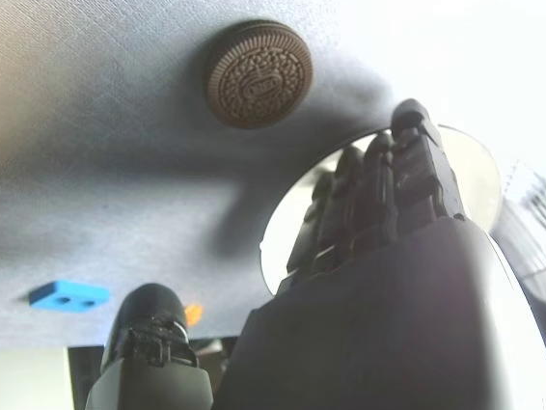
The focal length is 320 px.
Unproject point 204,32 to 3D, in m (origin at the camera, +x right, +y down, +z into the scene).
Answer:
(-0.023, -0.058, 0.111)

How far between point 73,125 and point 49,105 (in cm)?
1.1

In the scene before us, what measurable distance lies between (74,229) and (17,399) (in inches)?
18.91

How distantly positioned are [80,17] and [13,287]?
17.1 cm

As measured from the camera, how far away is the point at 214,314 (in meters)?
0.41

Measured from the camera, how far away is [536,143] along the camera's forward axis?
0.32 meters

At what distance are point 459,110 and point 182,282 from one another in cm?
25.5

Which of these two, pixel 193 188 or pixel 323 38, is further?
pixel 193 188

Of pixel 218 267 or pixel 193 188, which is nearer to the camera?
pixel 193 188

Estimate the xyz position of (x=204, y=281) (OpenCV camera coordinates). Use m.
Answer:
(-0.064, 0.072, 0.301)

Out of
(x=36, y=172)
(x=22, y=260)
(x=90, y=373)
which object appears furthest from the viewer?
(x=90, y=373)

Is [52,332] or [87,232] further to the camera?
[52,332]

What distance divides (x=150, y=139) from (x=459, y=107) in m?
0.19

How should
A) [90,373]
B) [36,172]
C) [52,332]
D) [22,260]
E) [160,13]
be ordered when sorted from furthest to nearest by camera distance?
[90,373], [52,332], [22,260], [36,172], [160,13]

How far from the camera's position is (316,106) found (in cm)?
15.9

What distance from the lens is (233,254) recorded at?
27.2 cm

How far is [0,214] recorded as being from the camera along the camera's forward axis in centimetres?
14.6

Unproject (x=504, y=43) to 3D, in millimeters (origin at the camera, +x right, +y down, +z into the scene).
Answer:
(128, -90, 168)

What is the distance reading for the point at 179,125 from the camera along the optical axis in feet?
0.46

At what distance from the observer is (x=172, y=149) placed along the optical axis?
149 mm

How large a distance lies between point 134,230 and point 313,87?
0.13m

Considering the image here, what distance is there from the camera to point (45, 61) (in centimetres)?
10.2

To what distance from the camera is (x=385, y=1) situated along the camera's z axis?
0.12m
